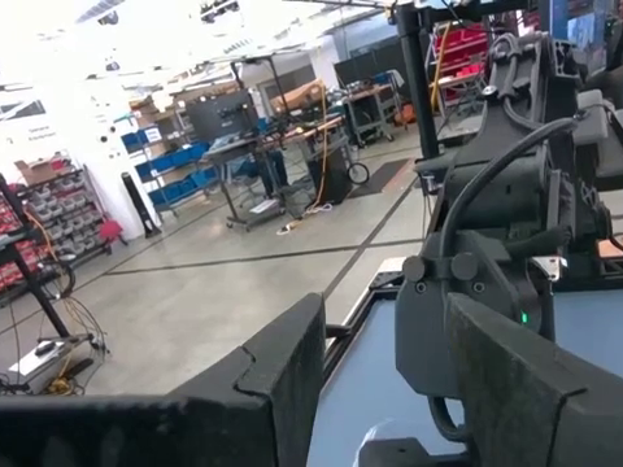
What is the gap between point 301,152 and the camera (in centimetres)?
500.6

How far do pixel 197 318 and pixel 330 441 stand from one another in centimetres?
280.3

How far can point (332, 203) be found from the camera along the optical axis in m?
4.786

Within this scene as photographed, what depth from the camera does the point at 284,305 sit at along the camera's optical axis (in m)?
2.906

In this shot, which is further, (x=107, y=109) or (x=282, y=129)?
(x=107, y=109)

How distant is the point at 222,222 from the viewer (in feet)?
18.315

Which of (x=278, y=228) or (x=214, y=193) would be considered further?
(x=214, y=193)

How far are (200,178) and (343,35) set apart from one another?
280.0 centimetres

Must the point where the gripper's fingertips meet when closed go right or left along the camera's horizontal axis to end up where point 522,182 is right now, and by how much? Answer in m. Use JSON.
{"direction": "right", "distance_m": 0.101}

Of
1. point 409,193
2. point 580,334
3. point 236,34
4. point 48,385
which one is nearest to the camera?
point 580,334

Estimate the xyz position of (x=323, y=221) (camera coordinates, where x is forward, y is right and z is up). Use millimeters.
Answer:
(4310, 134, 126)

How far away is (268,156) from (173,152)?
176.2 centimetres

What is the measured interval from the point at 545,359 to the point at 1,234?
363.8 centimetres

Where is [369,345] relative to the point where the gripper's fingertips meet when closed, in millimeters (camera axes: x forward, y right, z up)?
(580, 77, -166)

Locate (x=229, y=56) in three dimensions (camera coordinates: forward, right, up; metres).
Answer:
(5.761, -1.095, 2.381)

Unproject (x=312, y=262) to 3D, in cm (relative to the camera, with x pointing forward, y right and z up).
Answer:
(344.2, 1.2, -23.8)

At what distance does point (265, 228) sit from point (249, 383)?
185.13 inches

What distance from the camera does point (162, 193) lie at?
20.219ft

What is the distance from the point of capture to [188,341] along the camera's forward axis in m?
2.862

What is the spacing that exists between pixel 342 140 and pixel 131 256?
3038mm

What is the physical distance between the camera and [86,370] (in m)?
2.985

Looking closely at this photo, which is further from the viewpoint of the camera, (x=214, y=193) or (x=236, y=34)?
(x=214, y=193)

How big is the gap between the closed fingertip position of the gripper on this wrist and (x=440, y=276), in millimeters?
94

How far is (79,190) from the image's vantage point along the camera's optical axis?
5919mm

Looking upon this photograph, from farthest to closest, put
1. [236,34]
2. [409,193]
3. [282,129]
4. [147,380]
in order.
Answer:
1. [236,34]
2. [282,129]
3. [409,193]
4. [147,380]

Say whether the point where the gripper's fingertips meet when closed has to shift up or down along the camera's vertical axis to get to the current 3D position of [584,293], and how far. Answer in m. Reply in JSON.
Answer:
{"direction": "down", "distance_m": 0.074}

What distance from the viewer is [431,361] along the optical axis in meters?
0.190
